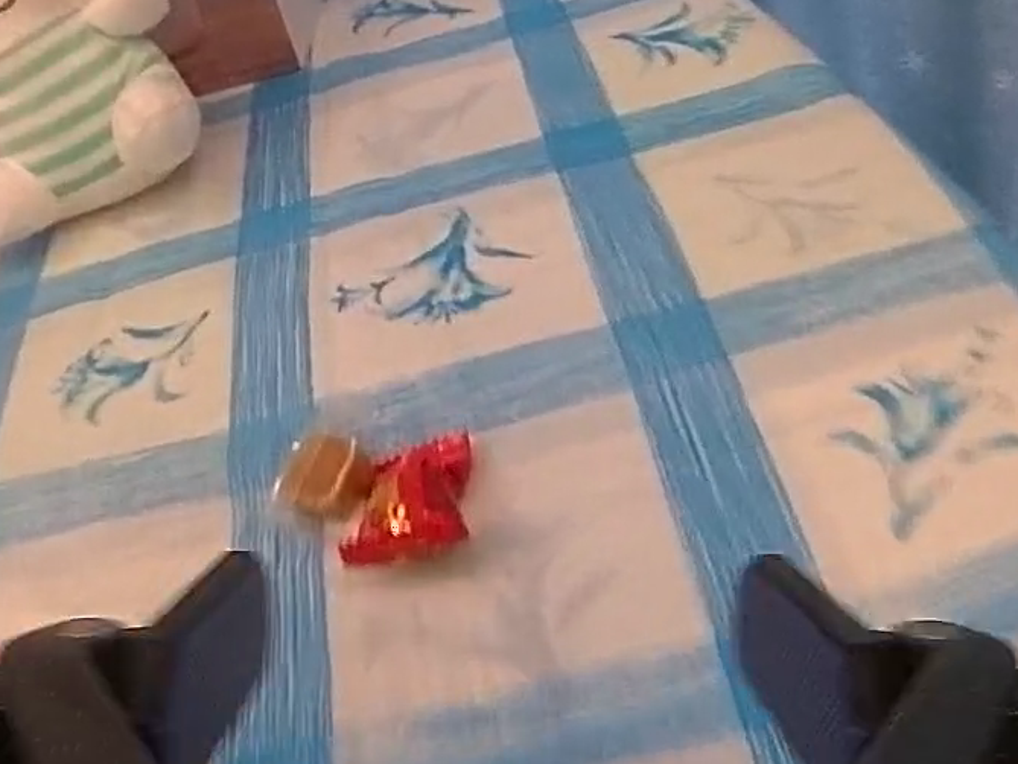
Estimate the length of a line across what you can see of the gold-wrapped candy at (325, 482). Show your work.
True span ≈ 2.6 cm
Endpoints: (307, 520), (349, 437)
Span in pixels = √((349 - 307)² + (520 - 437)²) = 93 px
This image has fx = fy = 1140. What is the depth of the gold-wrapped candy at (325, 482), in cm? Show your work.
Distance = focal length · true span / span in pixels = 1140 · 2.6 / 93 = 31.9 cm
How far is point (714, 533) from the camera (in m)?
0.277
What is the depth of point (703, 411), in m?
0.307
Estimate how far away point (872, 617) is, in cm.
24.7
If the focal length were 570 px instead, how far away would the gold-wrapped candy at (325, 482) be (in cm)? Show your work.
Distance = focal length · true span / span in pixels = 570 · 2.6 / 93 = 15.9 cm
